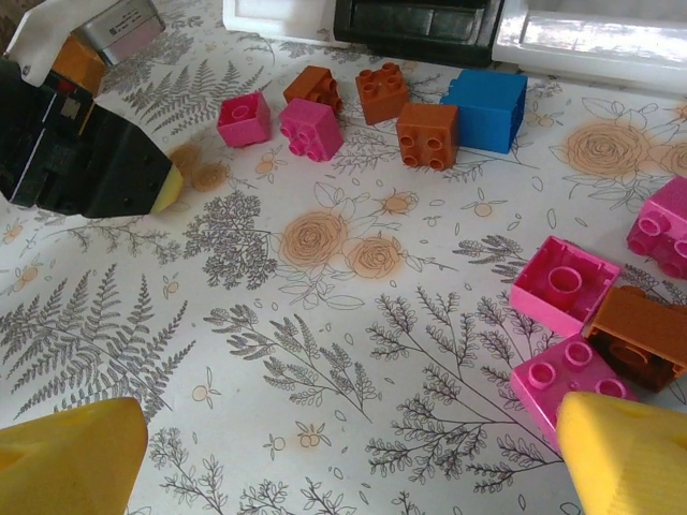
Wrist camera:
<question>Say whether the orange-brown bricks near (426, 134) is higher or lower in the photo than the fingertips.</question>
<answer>Higher</answer>
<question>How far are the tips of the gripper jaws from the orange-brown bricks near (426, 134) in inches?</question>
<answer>7.1 in</answer>
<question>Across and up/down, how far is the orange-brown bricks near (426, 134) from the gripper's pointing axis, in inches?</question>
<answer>Right by 1.8 in and up by 1.4 in</answer>
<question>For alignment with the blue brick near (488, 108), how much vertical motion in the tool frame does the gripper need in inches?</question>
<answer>Up by 1.9 in</answer>
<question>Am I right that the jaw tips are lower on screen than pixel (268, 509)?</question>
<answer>No</answer>
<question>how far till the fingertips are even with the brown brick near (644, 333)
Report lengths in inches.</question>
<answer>2.1 in</answer>
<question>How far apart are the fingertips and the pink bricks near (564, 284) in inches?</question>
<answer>5.1 in</answer>
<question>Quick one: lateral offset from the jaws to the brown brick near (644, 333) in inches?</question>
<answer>Right by 4.2 in</answer>
